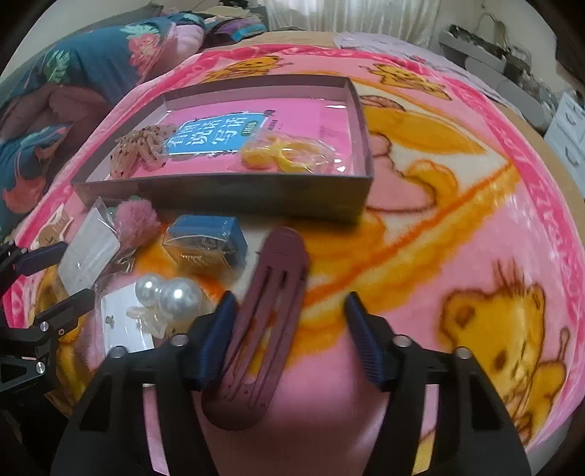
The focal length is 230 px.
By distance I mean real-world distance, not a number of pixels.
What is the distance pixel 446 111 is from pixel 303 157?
0.316 meters

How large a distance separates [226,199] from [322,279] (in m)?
0.080

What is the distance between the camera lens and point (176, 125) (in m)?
0.258

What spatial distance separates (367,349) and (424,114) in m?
0.337

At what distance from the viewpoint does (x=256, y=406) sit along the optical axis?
80 millimetres

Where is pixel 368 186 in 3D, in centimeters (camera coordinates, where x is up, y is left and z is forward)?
(3.1, -4.5, 12.1)

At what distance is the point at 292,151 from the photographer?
171 mm

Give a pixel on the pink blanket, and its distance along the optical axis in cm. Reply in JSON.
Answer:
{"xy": [457, 234], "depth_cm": 13.9}

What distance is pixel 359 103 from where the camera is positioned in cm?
18.0

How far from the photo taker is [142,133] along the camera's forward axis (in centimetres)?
19.6

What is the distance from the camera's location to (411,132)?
0.219 metres

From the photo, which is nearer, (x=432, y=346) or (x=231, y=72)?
(x=432, y=346)

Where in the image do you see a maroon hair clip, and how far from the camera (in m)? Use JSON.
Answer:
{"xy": [263, 322], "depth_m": 0.106}

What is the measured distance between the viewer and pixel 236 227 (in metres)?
0.123

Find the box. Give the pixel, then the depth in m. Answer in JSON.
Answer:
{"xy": [234, 194], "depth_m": 0.139}

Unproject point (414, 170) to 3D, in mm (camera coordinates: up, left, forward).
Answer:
(66, -117, 180)

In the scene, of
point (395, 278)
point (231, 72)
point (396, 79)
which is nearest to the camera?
point (395, 278)

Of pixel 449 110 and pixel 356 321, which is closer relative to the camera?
pixel 356 321

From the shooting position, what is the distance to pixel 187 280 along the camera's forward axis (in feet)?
0.326

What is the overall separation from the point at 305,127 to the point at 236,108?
118 mm
